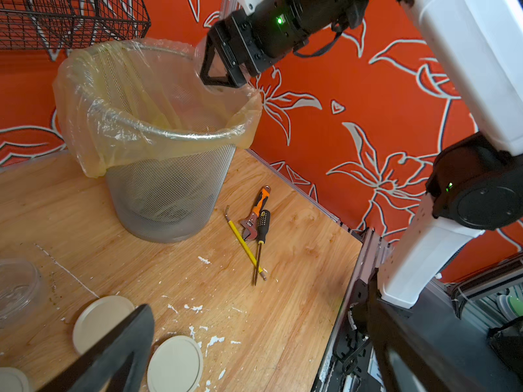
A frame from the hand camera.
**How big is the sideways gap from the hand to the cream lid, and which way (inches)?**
left 10.0

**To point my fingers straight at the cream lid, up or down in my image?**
down

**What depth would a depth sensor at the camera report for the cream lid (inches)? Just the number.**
13.4

